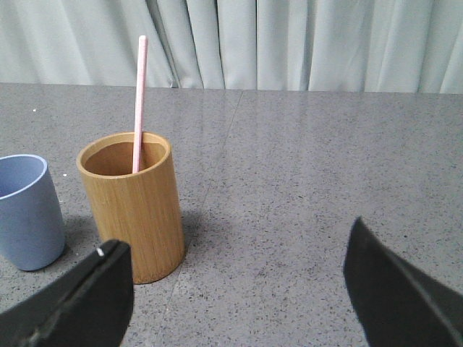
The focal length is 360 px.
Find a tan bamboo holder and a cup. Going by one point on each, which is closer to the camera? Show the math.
Tan bamboo holder: pixel (135, 209), depth ≈ 30.8 cm
Cup: pixel (31, 220), depth ≈ 33.9 cm
Compare the depths: 30.8 < 33.9
Answer: tan bamboo holder
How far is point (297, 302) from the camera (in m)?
0.334
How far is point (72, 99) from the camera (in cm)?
76.7
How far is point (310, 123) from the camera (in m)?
0.630
